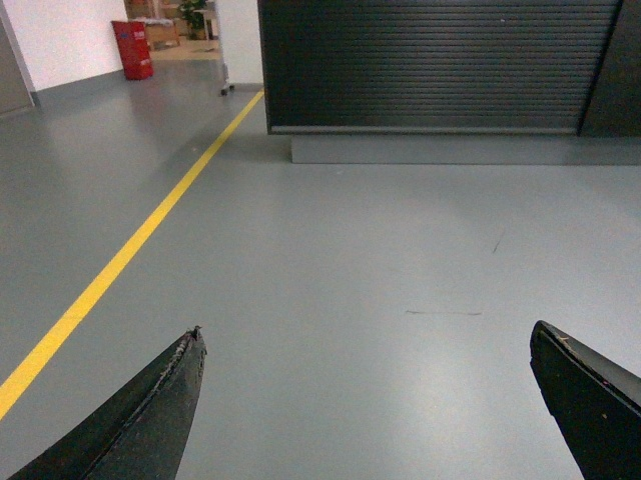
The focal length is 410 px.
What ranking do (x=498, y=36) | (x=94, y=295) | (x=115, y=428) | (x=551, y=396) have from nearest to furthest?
(x=115, y=428) < (x=551, y=396) < (x=94, y=295) < (x=498, y=36)

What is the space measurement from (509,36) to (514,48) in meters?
0.049

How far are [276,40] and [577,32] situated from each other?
1.132 m

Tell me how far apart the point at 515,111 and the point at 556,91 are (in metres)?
0.168

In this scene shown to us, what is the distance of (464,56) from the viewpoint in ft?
5.091

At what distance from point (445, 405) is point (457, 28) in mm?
1377

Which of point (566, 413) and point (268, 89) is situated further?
point (268, 89)

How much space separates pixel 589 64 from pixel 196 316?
1.699 m

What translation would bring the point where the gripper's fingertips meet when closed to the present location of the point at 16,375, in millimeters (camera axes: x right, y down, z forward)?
(-660, 243, 726)

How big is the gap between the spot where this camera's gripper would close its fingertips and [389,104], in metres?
1.674

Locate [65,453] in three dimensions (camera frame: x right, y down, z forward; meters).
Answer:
(-0.043, 0.033, 0.064)

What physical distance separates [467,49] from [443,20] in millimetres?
143

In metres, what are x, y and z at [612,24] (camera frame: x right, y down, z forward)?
(1.043, -0.832, 1.489)

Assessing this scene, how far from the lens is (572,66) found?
1.563 metres

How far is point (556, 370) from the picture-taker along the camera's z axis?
0.088 metres

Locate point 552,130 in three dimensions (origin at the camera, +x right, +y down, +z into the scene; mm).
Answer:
(925, -494, 1677)

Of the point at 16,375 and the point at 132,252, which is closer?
the point at 16,375

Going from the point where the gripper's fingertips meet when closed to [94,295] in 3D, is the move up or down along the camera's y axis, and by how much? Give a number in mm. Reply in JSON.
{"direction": "down", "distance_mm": 102}

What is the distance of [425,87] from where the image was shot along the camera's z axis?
1.608 m

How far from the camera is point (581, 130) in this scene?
5.492 feet

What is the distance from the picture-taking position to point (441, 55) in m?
1.551

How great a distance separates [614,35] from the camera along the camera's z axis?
149.8cm

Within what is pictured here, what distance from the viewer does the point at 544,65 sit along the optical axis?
5.129 feet

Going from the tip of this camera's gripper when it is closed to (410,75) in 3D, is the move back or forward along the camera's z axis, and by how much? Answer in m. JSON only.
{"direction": "forward", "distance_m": 1.488}

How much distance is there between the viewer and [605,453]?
7.6cm

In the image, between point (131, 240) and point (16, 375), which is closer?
point (16, 375)

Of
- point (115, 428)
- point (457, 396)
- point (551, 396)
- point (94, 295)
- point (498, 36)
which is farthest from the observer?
point (498, 36)
